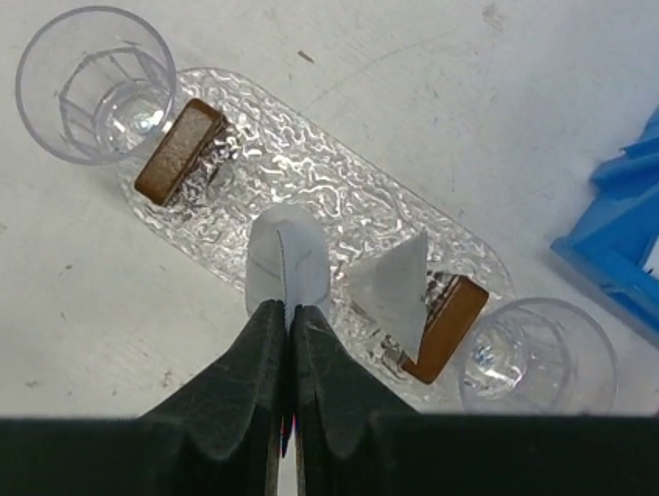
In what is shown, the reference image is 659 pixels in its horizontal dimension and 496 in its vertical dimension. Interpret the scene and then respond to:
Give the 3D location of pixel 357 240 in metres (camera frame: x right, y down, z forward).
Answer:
(0.018, -0.005, 0.404)

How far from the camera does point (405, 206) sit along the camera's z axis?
40.7 centimetres

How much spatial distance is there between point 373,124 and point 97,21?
7.16 inches

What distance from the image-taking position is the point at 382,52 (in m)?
0.41

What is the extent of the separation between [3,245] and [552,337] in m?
0.36

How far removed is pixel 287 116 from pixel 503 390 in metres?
0.23

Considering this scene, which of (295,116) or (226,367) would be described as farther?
(295,116)

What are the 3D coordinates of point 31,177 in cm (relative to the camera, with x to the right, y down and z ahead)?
(-19.6, -4.7, 39.3)

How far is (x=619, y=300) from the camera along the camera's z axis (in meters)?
0.39

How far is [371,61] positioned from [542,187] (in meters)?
0.14

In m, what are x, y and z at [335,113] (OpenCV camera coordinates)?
(0.004, -0.089, 0.407)

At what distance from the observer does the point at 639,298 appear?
0.37 meters

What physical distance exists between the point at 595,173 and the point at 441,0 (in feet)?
0.51

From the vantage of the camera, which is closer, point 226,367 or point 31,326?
point 226,367

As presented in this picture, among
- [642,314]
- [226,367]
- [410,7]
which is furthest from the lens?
[410,7]

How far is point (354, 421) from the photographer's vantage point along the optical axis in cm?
7.8

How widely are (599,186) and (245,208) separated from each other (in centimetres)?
23.4

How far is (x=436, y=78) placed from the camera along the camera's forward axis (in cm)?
41.2

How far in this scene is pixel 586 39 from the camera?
1.375 feet

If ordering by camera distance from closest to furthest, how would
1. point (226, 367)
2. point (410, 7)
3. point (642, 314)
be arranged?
point (226, 367)
point (642, 314)
point (410, 7)

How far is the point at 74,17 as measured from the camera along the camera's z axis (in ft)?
1.01

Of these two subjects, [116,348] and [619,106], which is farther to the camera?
[619,106]

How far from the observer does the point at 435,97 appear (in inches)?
16.20
